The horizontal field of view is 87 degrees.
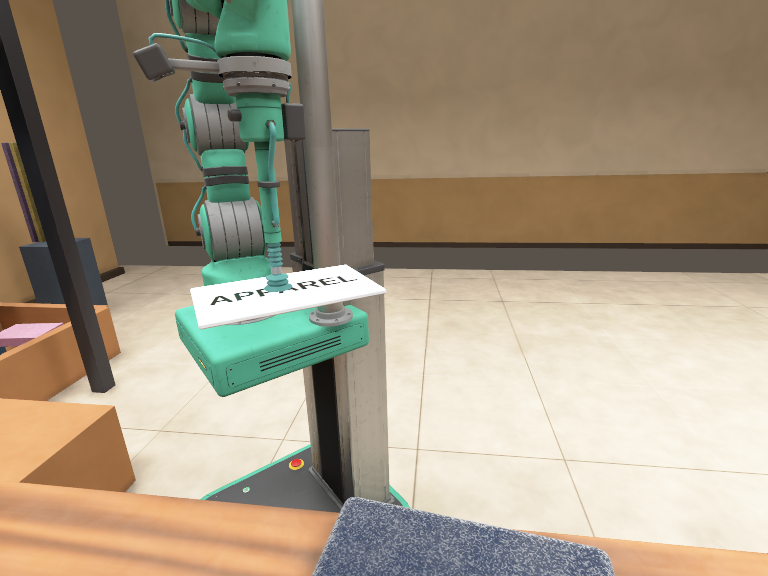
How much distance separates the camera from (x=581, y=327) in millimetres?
2844

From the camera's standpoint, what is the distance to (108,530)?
49.2 centimetres

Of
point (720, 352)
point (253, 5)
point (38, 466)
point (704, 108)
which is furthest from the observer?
point (704, 108)

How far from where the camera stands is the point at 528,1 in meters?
4.211

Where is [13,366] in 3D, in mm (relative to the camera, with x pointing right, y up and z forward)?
(-1806, -383, 1991)

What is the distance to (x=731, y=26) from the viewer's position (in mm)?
4058

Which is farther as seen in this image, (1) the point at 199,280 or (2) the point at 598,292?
(1) the point at 199,280

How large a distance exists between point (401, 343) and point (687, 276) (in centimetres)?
299.8

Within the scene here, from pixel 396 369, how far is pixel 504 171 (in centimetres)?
331.0

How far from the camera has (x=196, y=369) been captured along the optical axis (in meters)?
2.436

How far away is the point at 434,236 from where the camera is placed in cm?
512.2

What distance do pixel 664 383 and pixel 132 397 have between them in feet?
9.280

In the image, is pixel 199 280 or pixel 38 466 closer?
pixel 38 466

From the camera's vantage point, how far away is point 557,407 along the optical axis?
199.6 centimetres

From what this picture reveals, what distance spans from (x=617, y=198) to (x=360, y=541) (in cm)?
522.8

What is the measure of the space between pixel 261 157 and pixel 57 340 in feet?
8.105

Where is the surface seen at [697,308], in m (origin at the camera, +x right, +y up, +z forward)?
(2.384, -0.156, 3.106)

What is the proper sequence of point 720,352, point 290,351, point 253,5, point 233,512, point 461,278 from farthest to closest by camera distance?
point 461,278
point 720,352
point 290,351
point 233,512
point 253,5

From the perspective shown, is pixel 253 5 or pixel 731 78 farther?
pixel 731 78

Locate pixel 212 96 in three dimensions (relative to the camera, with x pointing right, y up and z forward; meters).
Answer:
(-0.304, 0.340, 0.725)

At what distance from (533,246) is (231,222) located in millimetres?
4739

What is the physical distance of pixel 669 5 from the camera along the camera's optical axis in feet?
13.348

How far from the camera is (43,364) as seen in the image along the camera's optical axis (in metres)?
2.142
